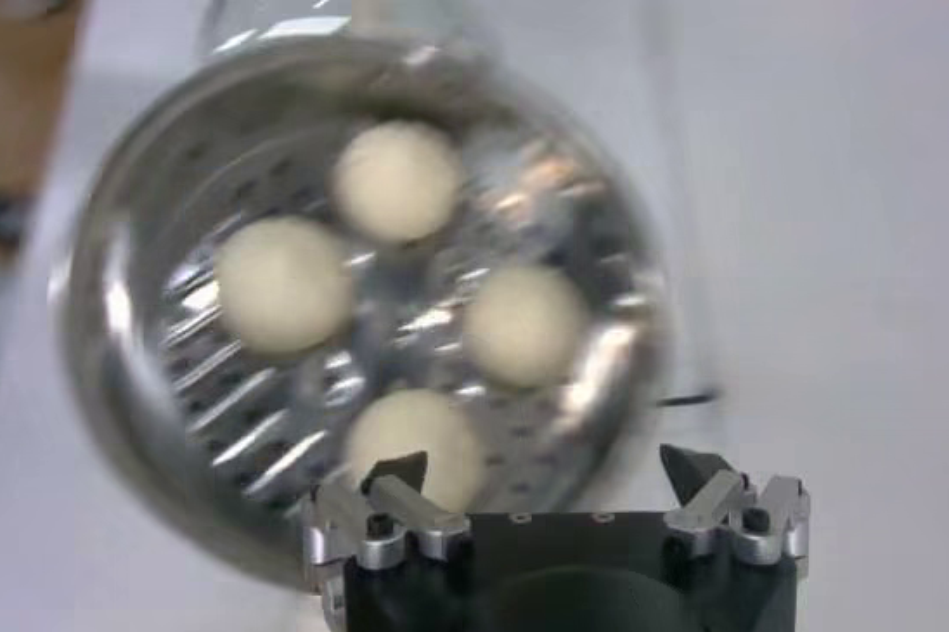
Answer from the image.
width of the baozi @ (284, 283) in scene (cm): 6.5
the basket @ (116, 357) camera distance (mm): 274
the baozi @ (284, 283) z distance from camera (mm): 294
